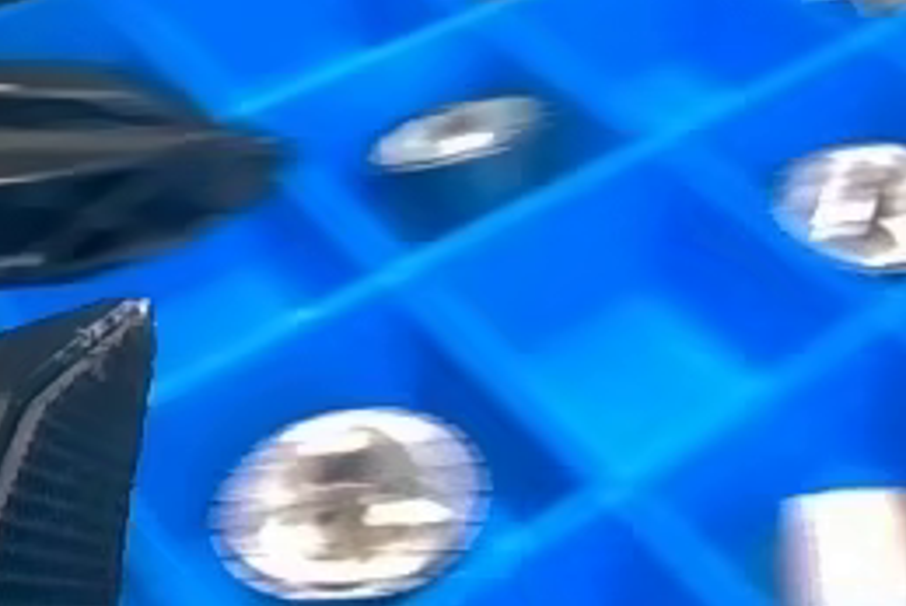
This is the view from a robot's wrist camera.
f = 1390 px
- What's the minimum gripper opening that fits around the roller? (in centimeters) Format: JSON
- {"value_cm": 4.0}
